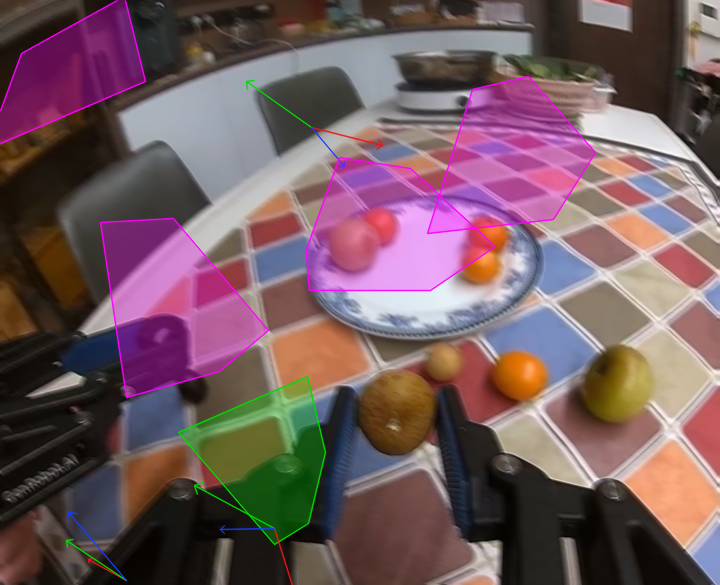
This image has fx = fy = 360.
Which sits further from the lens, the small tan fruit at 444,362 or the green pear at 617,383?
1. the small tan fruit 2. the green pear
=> 1. the small tan fruit
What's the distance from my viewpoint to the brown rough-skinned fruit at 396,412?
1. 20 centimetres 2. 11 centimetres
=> 2. 11 centimetres
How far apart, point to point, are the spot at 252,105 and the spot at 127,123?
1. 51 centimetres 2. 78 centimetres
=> 1. 51 centimetres
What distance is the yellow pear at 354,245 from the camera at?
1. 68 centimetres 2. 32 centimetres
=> 2. 32 centimetres
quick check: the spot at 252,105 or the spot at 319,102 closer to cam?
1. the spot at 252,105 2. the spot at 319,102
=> 2. the spot at 319,102
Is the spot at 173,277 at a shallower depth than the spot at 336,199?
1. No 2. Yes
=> 2. Yes
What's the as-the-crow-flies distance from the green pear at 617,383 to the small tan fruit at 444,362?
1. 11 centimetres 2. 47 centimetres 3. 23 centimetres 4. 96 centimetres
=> 1. 11 centimetres
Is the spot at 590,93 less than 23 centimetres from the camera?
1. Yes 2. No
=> 2. No
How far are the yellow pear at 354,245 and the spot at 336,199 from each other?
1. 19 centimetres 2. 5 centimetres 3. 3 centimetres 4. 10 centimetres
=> 1. 19 centimetres
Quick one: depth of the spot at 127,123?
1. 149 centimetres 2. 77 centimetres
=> 2. 77 centimetres
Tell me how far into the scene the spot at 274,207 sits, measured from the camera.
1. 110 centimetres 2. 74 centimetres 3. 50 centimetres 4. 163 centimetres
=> 3. 50 centimetres
